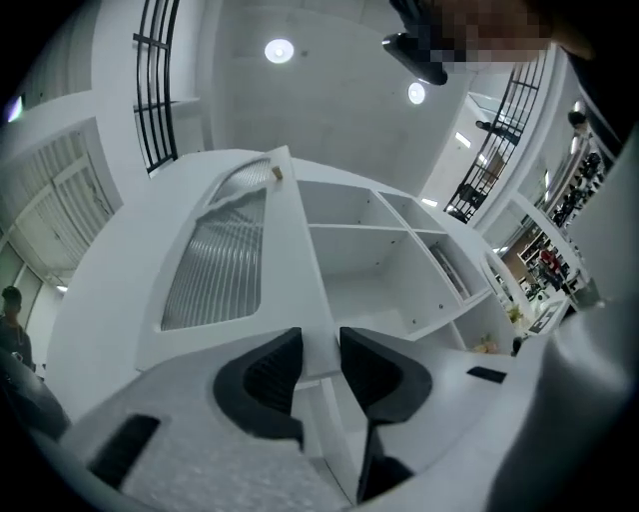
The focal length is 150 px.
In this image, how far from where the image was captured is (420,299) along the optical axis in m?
0.448

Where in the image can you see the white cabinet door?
[215, 264]

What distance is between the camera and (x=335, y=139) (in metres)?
3.809

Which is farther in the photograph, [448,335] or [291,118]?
[291,118]

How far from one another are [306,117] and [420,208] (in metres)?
4.481

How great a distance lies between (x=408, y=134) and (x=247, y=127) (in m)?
4.601

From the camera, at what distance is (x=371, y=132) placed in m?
3.371

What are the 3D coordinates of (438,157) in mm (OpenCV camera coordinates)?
(3831, -3151, 3596)

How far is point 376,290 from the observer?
0.595 metres

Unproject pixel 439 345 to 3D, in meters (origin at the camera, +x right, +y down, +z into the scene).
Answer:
(0.499, 0.375, 0.473)

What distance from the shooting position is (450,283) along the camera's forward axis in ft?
1.181

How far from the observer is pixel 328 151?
4207 millimetres

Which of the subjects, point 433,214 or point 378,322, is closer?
point 378,322

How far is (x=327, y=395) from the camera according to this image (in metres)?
0.164

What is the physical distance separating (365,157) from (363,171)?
526mm

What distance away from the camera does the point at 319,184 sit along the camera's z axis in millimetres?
631

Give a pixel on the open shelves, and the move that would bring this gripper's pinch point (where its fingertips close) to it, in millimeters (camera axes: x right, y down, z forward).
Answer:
(370, 260), offset (199, -32, 481)

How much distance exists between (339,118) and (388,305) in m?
4.700

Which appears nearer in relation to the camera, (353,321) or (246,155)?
(353,321)
